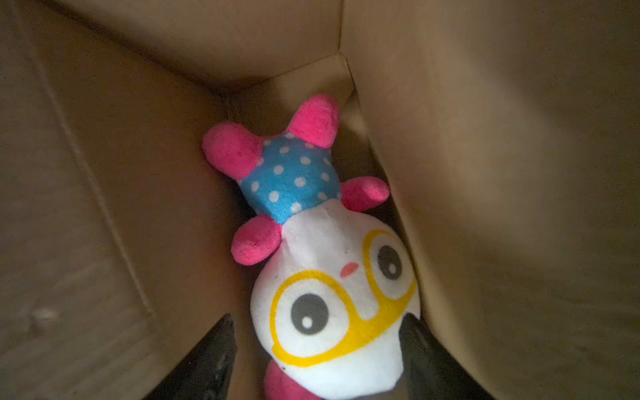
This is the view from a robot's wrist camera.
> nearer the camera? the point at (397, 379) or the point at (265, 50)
the point at (397, 379)
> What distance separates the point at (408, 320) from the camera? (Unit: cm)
8.6 cm
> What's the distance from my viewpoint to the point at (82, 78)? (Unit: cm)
9.7 cm
